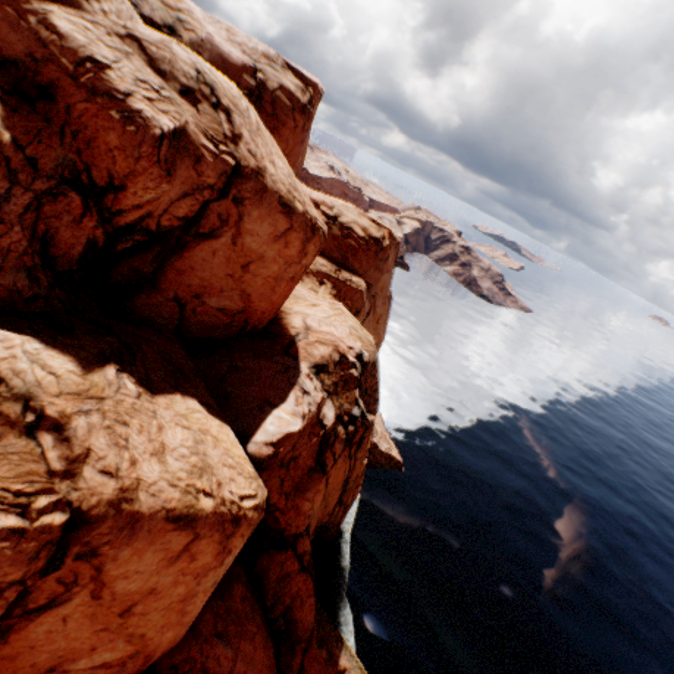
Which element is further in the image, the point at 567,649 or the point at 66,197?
the point at 567,649

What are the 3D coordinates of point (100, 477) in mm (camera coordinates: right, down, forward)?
(-7234, 4300, 13702)

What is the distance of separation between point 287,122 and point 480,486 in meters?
43.4

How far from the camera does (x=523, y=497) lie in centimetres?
5662

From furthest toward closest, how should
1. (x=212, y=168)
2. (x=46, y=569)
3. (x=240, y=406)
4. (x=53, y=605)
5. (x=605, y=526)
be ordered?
1. (x=605, y=526)
2. (x=240, y=406)
3. (x=212, y=168)
4. (x=53, y=605)
5. (x=46, y=569)

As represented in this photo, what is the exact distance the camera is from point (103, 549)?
13871 millimetres

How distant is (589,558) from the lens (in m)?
52.4

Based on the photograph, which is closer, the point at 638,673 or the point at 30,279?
the point at 30,279

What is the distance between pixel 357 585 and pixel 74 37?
36.1 meters

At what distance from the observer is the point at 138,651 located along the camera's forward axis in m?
17.0

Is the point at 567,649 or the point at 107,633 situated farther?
the point at 567,649

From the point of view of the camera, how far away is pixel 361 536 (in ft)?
128

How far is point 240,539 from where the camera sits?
59.7 ft

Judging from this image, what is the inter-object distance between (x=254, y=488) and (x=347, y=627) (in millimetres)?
18090

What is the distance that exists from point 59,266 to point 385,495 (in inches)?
1415

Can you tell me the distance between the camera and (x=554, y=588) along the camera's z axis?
4540 centimetres

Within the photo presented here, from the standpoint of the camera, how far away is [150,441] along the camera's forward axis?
624 inches

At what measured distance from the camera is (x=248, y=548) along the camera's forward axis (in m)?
25.4

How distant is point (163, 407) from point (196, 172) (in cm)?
986

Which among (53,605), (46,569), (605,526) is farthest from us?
(605,526)

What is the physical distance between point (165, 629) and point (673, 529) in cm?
7469

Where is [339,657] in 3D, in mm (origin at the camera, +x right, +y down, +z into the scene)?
(73, 19030, 27887)

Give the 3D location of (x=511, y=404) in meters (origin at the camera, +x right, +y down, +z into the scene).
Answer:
(28.20, 11.09, 79.69)
